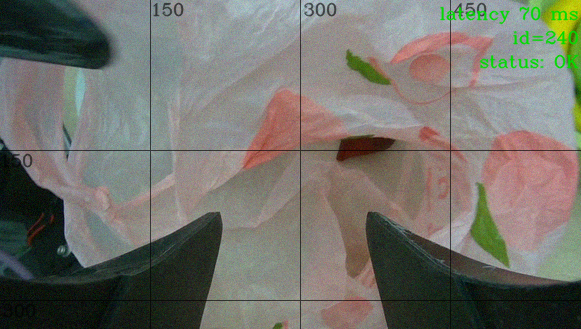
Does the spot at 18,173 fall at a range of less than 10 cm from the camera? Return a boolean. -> False
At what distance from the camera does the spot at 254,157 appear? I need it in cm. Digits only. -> 20.0
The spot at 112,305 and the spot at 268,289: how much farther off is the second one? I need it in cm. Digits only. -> 19.6
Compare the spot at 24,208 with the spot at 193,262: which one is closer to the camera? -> spot at 193,262
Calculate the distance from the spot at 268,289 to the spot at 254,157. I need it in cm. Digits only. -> 12.5
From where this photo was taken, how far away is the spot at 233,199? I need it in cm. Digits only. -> 27.8
